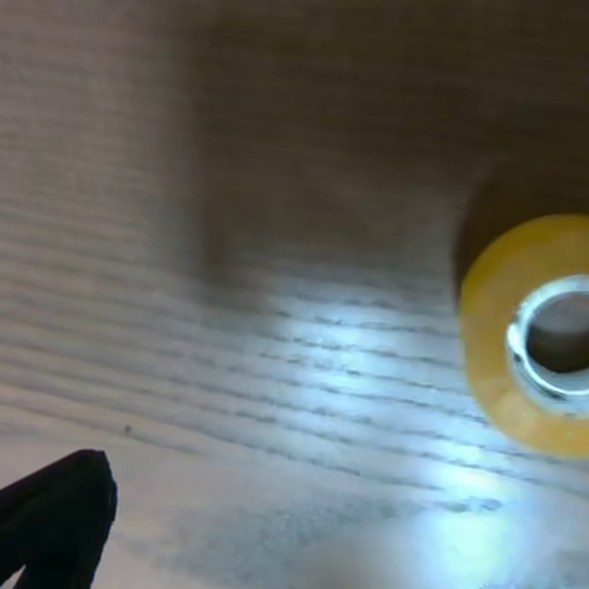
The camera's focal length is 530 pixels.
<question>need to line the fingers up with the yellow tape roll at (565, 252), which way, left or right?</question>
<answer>right</answer>
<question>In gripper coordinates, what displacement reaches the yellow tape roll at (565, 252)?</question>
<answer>4.4 cm right; 3.1 cm up; 3.4 cm forward</answer>
